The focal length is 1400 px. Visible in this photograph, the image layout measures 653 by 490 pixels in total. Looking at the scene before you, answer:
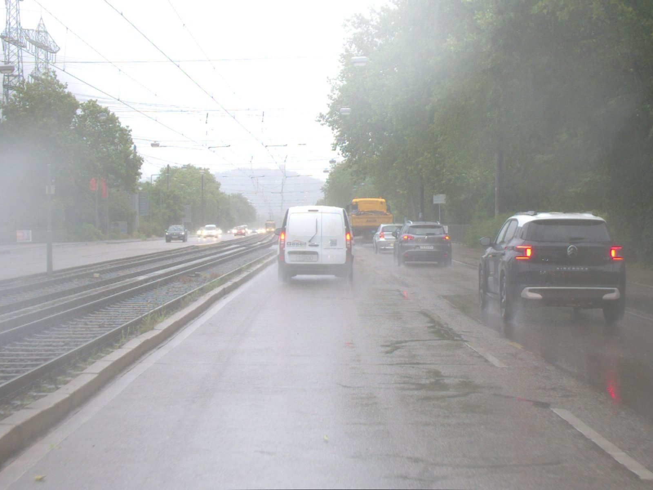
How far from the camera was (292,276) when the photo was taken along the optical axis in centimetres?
3128

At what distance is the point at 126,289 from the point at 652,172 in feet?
49.2

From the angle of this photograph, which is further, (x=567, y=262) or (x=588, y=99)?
(x=588, y=99)

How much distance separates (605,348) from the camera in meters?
19.4

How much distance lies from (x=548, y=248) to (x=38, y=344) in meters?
7.09

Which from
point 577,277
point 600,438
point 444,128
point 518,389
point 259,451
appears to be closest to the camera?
point 259,451

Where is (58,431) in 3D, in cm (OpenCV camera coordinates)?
(-183, 127, 958)

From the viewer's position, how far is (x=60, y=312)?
25.1m

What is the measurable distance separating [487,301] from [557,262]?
348 cm

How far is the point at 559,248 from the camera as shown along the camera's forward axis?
19.5m

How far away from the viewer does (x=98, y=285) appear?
1352 inches

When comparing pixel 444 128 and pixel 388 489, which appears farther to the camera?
pixel 444 128

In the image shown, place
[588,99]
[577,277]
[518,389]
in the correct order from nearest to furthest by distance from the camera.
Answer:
1. [518,389]
2. [577,277]
3. [588,99]

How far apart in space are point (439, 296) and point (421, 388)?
14.2 meters

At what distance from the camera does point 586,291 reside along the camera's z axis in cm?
1948

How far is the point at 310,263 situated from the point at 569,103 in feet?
35.2

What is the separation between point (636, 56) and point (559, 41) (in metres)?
5.89

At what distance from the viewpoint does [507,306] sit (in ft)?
71.1

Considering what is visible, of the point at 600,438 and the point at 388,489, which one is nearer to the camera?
the point at 388,489

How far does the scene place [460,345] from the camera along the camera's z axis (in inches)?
628

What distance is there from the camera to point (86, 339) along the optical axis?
64.1 feet

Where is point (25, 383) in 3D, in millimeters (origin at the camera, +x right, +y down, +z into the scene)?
(-2961, 1348, 13767)

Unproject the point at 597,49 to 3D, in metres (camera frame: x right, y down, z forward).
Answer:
(7.50, -5.38, 38.62)
